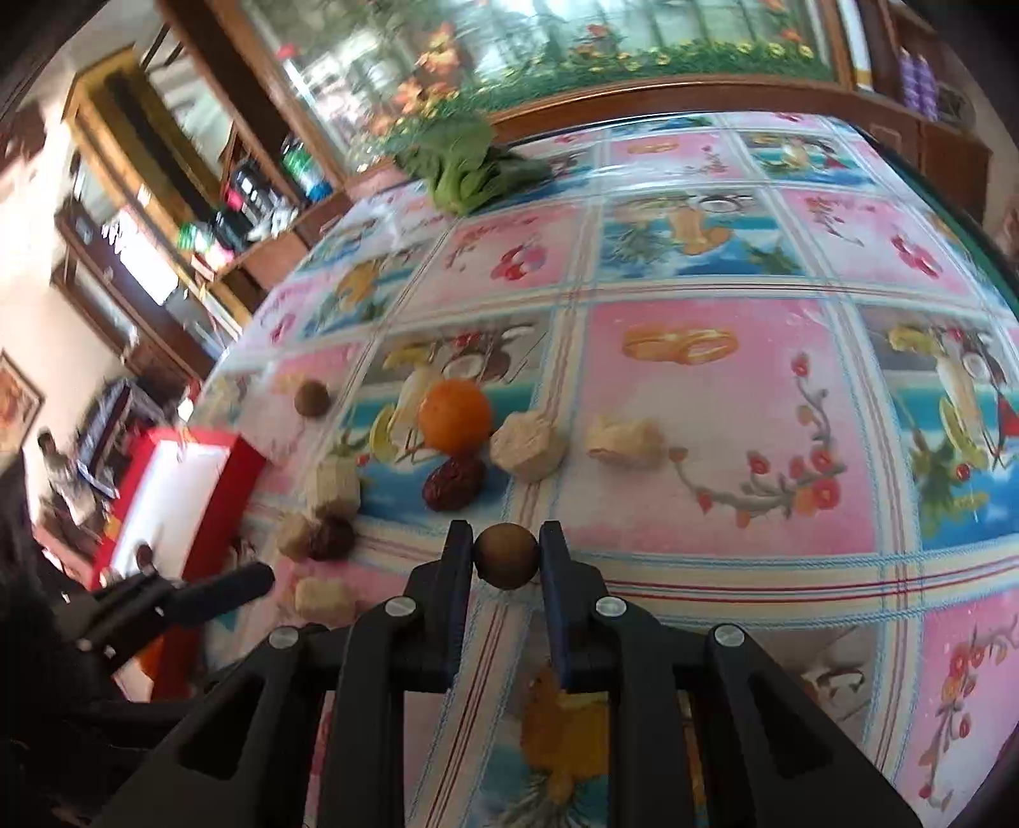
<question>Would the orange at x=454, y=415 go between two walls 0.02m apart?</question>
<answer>no</answer>
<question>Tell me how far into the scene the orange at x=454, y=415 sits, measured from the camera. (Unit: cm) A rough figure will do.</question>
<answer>approx. 16cm</answer>
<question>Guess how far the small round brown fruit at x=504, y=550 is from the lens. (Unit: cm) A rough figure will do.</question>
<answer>approx. 11cm</answer>
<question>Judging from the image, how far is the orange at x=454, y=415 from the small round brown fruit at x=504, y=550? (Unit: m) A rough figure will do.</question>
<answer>approx. 0.07m</answer>
